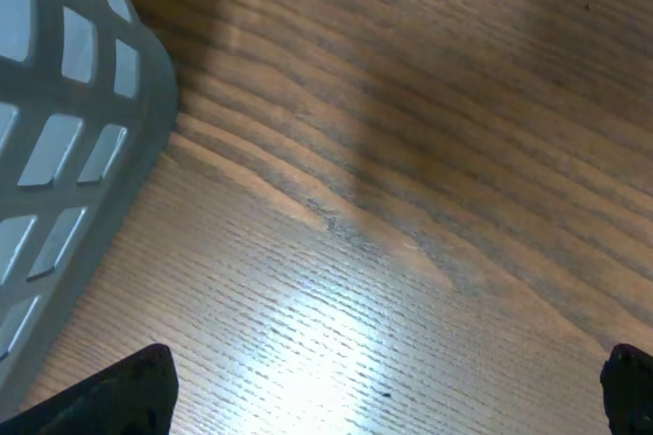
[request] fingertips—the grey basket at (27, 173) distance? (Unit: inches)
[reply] Distance is 4.5in.
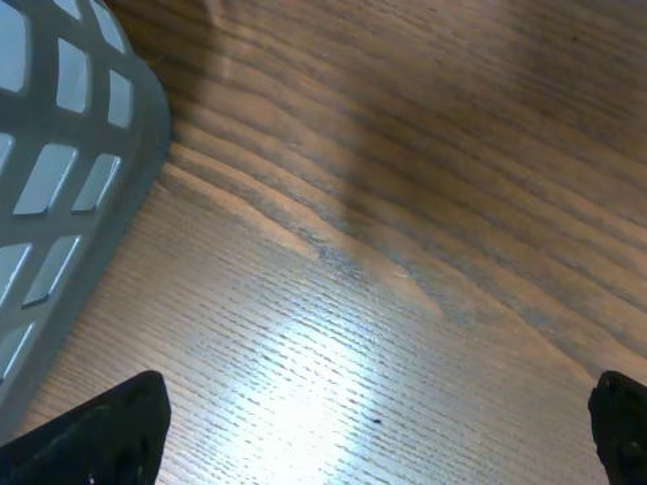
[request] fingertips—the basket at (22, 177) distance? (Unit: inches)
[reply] Distance is 4.1in.
